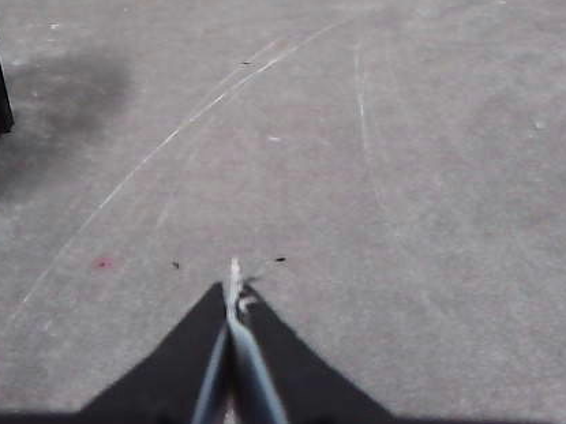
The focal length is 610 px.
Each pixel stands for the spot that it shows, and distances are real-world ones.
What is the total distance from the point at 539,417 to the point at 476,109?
0.257 m

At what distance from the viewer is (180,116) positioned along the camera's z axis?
426mm

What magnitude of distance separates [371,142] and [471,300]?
0.145 metres

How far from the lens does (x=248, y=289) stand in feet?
0.965

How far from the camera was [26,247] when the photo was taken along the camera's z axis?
308mm

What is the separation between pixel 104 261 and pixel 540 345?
0.204m

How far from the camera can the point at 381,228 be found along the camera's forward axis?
0.339m

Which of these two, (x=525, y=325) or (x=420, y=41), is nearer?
(x=525, y=325)

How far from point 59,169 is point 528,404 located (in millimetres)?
276

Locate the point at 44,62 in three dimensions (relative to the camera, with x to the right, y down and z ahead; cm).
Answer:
(-19.5, -12.3, 48.5)

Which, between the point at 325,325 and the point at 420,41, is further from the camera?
the point at 420,41

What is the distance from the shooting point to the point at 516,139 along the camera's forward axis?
42.2 centimetres

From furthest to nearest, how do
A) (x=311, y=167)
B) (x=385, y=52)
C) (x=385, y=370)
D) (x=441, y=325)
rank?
(x=385, y=52) > (x=311, y=167) > (x=441, y=325) > (x=385, y=370)

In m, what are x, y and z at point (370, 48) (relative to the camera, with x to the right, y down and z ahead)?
(0.076, -0.143, 0.539)

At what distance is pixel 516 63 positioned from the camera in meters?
0.525

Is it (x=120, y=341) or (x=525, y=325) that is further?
(x=525, y=325)

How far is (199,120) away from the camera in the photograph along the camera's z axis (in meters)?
0.423

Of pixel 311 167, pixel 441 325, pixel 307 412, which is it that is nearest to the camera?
pixel 307 412

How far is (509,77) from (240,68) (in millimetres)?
214

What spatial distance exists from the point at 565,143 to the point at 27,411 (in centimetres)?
36.1

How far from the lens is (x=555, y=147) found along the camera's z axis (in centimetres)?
41.7

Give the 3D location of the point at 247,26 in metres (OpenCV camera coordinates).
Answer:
(-0.033, -0.175, 0.569)

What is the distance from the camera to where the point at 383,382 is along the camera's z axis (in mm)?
259
